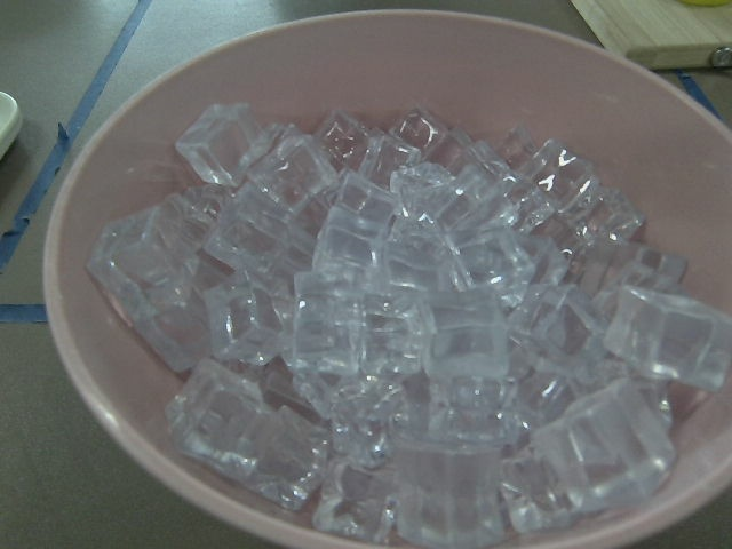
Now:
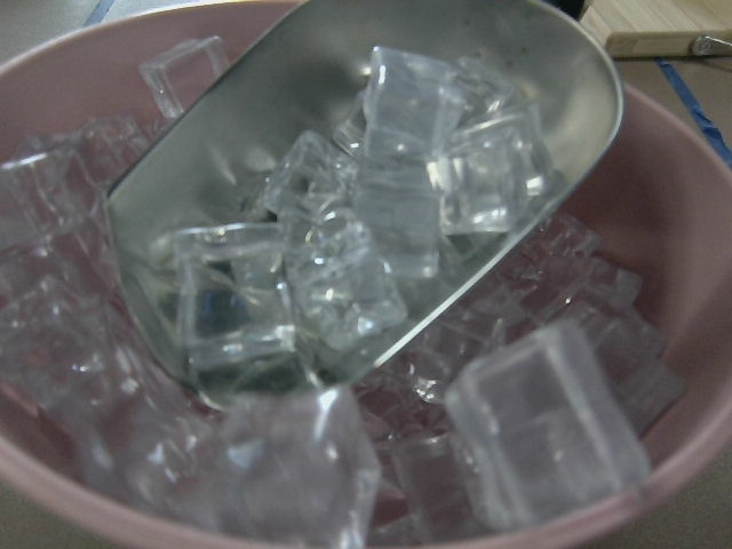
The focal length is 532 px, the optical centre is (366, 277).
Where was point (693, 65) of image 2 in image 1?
[713, 77]
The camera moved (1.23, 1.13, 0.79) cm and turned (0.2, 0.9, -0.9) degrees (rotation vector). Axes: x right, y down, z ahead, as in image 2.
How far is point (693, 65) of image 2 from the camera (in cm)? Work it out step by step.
In image 1: (713, 77)
Lens distortion: small
With the camera's turn undone = (713, 77) rotated by (-0.2, -0.9, 0.9) degrees = (704, 86)
Disparity in y = 86 − 65 = 21 px
Pixels from centre = 86 − 277 = -191 px
Depth = (focal length × move down − pixels from centre × move ahead) / disparity = (532 × 1.13 − (-191) × 0.79) / 21 = (601.16 − (-150.89)) / 21 = 752.05 / 21 = 35.8 cm
